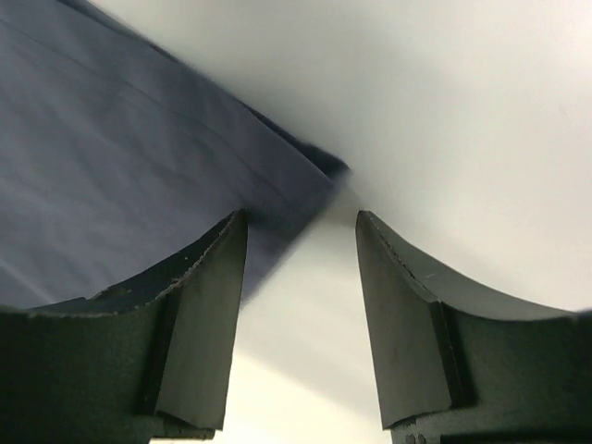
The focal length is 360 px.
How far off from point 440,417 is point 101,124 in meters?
0.172

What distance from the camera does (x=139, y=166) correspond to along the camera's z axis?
6.40 inches

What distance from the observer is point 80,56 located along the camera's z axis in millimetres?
147

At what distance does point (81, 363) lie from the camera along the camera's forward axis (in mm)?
45

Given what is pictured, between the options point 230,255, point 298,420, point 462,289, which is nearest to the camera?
point 462,289

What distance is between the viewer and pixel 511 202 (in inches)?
5.64

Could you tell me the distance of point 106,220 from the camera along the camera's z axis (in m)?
0.180

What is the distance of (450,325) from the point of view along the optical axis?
6.1 centimetres

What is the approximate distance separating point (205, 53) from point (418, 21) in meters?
0.084

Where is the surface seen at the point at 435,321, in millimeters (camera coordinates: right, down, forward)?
(28, 21, 66)

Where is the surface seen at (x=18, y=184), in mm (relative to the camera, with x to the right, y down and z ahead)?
(-148, -16, 180)

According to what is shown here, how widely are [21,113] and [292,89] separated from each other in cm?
13.3

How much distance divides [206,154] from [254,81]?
0.038 metres

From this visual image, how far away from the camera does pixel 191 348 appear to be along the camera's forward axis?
8.3 centimetres

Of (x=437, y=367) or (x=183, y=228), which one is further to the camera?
(x=183, y=228)

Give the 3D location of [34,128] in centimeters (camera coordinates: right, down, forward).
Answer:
(-12.7, -4.2, 16.4)

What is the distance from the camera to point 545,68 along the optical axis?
119 mm

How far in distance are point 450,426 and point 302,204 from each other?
4.25 inches

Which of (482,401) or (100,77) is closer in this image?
(482,401)

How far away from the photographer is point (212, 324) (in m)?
0.100

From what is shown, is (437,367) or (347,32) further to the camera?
(347,32)

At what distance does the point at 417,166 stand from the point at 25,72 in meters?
0.181

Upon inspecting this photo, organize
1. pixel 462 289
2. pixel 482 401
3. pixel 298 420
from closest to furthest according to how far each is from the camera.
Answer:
pixel 482 401
pixel 462 289
pixel 298 420
